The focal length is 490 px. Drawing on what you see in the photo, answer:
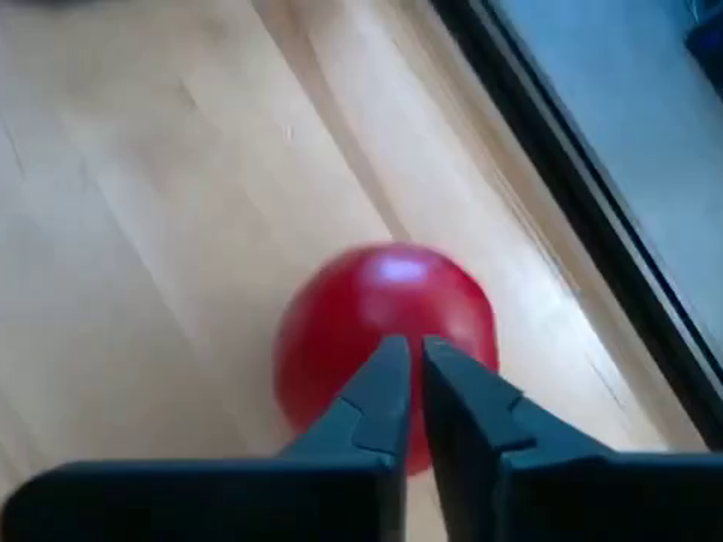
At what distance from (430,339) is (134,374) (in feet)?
0.309

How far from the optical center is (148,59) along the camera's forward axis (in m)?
0.178

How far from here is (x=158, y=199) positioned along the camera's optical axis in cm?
16.5

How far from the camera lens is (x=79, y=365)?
0.142m

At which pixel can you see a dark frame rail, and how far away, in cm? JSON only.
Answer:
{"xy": [594, 240], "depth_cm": 23.7}

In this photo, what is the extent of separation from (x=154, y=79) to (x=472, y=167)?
0.136 metres

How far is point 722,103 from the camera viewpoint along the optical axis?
2105 millimetres

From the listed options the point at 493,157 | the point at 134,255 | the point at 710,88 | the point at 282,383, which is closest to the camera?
the point at 282,383

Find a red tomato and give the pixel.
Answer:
(383, 339)

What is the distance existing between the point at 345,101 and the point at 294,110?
0.95 inches

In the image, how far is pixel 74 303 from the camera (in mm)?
146

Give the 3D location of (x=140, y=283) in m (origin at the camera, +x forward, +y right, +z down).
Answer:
(0.155, -0.069, 0.004)

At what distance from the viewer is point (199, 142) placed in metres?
0.176

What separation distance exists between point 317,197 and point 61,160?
85mm

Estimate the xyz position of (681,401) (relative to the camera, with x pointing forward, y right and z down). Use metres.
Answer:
(0.233, 0.157, 0.064)

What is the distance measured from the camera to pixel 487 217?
8.62 inches

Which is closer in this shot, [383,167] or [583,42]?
[383,167]

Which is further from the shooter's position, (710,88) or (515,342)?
(710,88)

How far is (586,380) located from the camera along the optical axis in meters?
0.214
